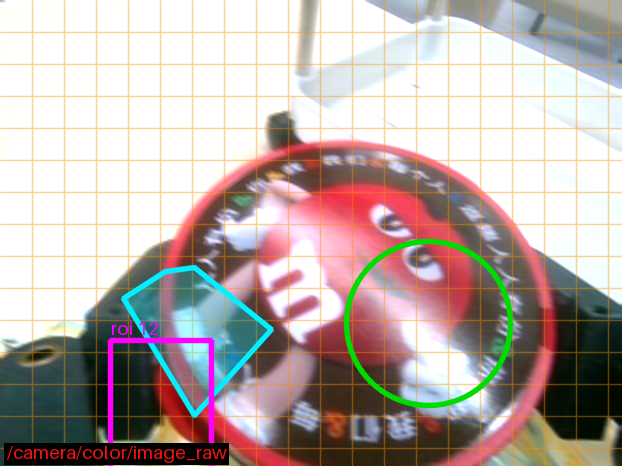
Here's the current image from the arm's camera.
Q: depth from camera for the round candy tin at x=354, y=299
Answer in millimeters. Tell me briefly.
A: The depth is 73 mm.
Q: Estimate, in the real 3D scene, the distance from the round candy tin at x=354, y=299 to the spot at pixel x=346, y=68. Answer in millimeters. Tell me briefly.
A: I'd say 280 mm.
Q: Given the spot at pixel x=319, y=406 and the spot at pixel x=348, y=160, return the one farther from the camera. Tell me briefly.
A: That would be the spot at pixel x=348, y=160.
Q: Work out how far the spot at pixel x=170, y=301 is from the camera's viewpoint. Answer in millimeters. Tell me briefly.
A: 71 mm.
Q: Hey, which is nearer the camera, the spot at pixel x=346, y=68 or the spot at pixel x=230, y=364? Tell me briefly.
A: That would be the spot at pixel x=230, y=364.
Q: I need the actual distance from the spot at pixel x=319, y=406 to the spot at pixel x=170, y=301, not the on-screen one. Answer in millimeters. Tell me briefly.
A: I'd say 30 mm.
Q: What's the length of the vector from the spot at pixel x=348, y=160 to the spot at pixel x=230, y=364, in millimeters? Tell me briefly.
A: 48 mm
